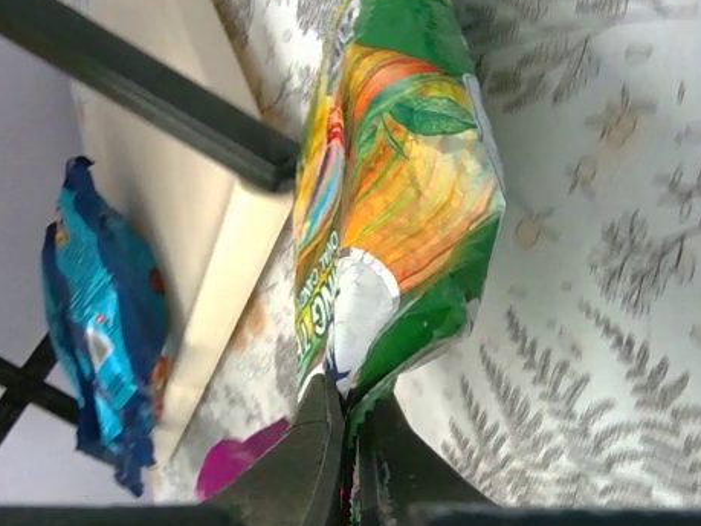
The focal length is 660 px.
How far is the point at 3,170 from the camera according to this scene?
0.720 metres

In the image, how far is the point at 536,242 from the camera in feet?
0.622

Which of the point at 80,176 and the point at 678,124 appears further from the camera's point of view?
the point at 80,176

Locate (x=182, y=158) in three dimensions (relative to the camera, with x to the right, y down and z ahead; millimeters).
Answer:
(-89, -54, 353)

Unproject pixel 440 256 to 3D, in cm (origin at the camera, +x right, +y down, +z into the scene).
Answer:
(1.6, -0.1, 12.0)

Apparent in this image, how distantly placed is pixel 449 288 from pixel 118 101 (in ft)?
0.677

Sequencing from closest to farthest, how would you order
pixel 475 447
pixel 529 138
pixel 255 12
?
1. pixel 529 138
2. pixel 475 447
3. pixel 255 12

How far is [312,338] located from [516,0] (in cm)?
11.0

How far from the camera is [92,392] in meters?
0.481

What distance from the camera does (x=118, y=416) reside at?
1.504 feet

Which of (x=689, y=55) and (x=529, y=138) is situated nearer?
(x=689, y=55)

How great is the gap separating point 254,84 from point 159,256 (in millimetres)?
161

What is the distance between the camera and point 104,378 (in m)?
0.435

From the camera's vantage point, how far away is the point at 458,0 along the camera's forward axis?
0.200 metres

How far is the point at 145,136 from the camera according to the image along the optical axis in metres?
0.411

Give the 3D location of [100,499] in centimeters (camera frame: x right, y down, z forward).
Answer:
(-30.9, 29.1, 79.6)

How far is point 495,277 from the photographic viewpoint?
20.7cm

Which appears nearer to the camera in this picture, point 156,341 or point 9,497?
point 156,341

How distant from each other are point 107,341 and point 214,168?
0.175m

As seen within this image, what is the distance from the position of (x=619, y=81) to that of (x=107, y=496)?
31.88 inches

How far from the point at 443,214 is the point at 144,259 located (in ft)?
1.171

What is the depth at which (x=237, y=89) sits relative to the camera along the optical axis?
12.15 inches

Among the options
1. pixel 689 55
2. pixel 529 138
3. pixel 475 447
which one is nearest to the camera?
pixel 689 55
